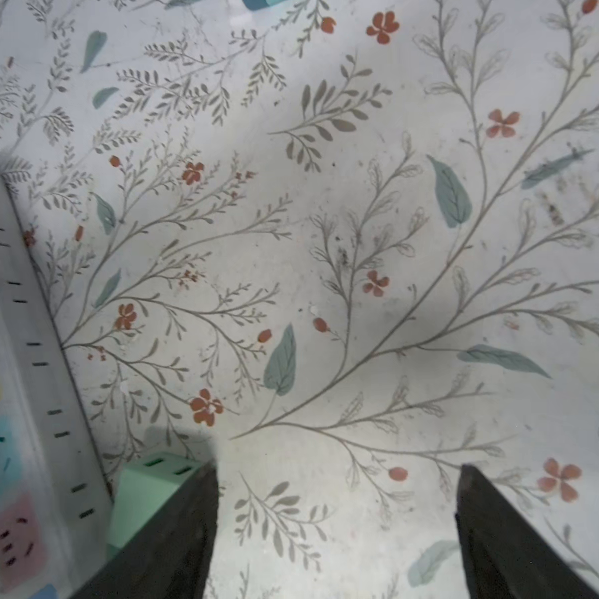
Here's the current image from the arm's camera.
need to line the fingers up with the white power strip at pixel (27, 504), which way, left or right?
Left
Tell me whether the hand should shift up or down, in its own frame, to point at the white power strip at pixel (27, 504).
Down
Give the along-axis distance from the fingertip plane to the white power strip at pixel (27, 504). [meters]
0.046m
